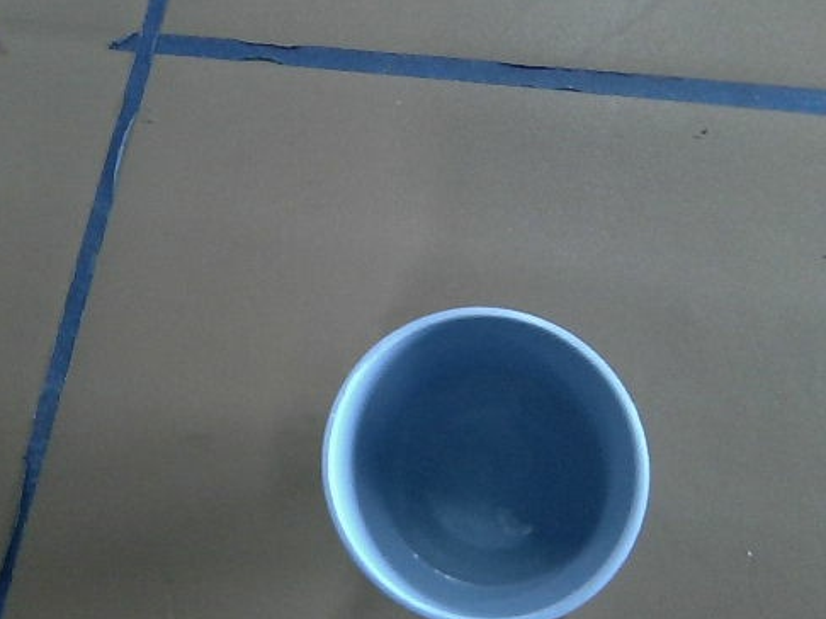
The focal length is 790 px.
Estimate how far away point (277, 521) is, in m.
0.306
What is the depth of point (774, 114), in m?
0.298
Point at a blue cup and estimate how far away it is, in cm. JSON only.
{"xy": [488, 456], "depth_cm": 28.5}
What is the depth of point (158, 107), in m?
0.350
